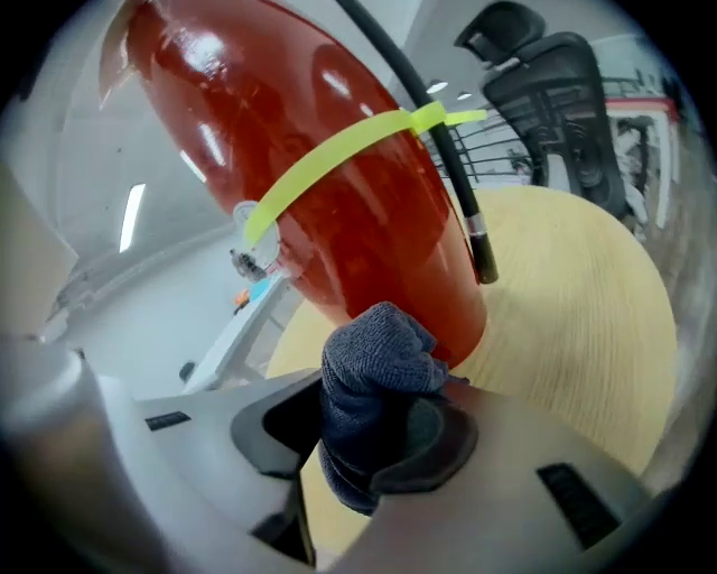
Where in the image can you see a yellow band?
(335, 156)

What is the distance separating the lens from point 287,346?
0.34 meters

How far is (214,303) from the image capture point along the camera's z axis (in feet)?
12.04

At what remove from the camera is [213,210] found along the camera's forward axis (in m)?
4.23

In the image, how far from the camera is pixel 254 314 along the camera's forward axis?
2.076 feet

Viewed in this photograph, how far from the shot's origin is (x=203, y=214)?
3.82 m

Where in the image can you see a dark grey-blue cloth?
(375, 350)

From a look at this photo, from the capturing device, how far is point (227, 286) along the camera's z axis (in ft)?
13.95

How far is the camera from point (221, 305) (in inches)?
150.25

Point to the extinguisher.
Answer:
(301, 190)
